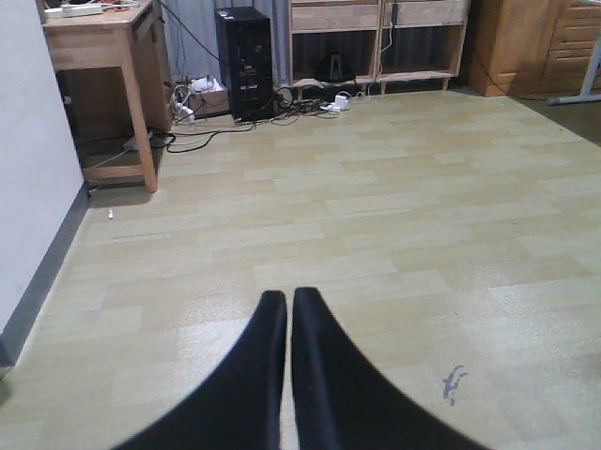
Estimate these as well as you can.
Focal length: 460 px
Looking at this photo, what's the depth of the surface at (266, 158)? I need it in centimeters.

Approximately 238.3 cm.

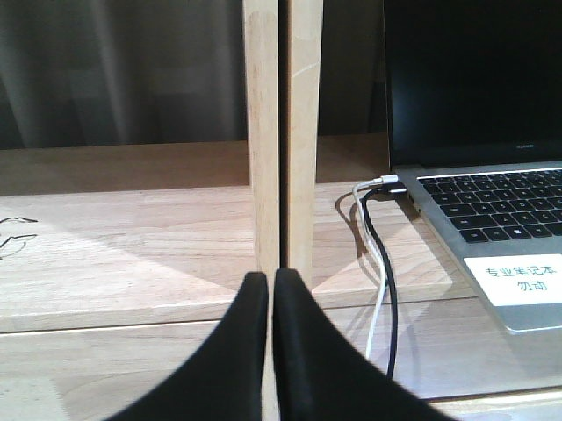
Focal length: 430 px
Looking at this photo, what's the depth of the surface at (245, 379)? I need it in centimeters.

Approximately 6.9 cm.

